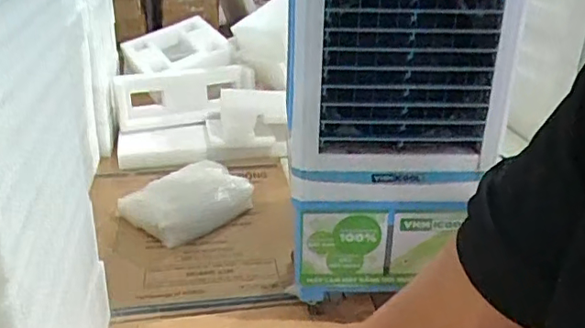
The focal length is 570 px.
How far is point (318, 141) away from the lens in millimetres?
1226

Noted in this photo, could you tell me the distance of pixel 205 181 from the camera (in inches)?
73.25

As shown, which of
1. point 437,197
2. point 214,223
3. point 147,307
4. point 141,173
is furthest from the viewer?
point 141,173

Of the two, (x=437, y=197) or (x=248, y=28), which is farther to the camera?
(x=248, y=28)

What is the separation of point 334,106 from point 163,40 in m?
1.533

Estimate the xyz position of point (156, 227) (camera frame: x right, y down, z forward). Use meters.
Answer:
(-0.424, 0.198, 1.780)

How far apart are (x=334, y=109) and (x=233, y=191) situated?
78.8 centimetres

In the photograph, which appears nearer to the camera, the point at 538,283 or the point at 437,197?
the point at 538,283

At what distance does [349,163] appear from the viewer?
4.025 ft

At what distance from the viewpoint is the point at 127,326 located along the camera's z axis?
4.591ft

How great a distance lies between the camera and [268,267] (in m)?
1.645

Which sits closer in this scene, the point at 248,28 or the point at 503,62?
the point at 503,62

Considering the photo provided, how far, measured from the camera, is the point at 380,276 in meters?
1.382

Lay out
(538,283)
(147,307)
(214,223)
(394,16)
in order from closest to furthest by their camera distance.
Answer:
(538,283) < (394,16) < (147,307) < (214,223)

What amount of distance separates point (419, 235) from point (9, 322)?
2.902ft

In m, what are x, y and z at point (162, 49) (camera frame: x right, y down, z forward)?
(-0.569, -0.500, 2.507)

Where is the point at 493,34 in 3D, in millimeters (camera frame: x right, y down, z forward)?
(401, -259, 1139)

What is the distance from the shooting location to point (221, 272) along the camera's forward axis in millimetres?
1619

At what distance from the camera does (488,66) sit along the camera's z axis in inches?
45.94

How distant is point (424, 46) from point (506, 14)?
0.164 metres

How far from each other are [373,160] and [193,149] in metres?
1.239

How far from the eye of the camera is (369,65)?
1.140 metres

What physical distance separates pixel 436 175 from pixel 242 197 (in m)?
0.799
